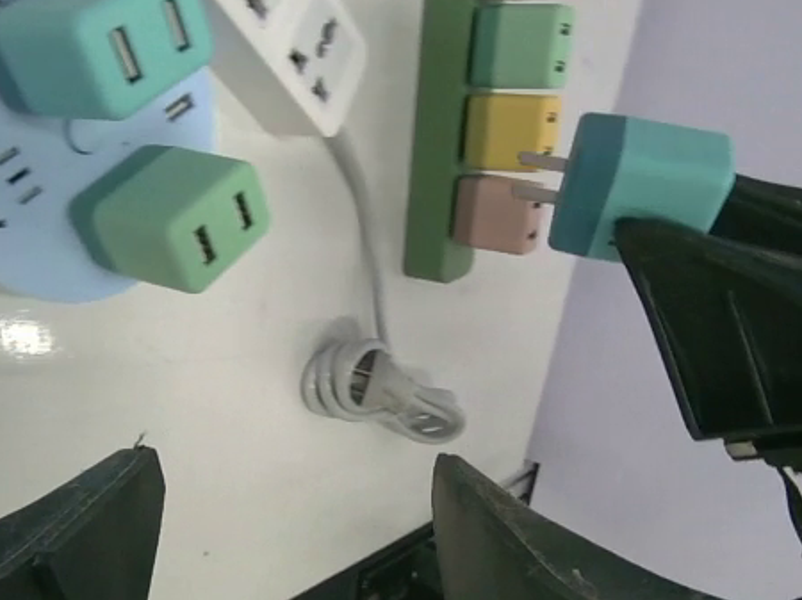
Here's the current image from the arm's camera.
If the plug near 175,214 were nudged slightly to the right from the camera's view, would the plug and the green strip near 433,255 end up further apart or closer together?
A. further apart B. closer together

B.

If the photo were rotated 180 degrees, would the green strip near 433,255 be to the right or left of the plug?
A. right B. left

B.

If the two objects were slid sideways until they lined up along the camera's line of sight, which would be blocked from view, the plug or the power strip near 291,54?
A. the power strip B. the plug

A.

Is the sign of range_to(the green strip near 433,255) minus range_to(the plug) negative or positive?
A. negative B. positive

B.

